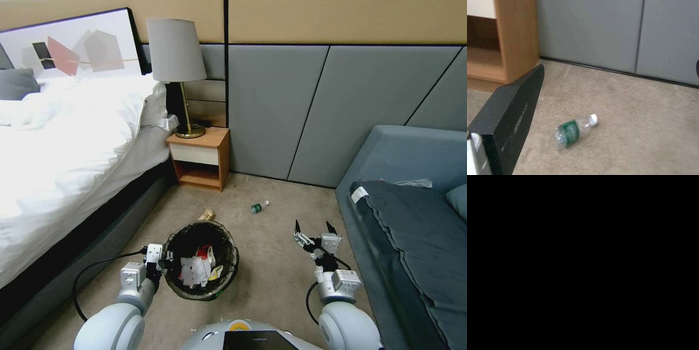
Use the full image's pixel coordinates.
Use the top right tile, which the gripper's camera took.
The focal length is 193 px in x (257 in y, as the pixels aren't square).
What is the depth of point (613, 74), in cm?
104.1
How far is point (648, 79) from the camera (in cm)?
103.0
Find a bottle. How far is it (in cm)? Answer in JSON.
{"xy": [573, 130], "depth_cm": 67.6}
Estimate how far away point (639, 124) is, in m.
0.787
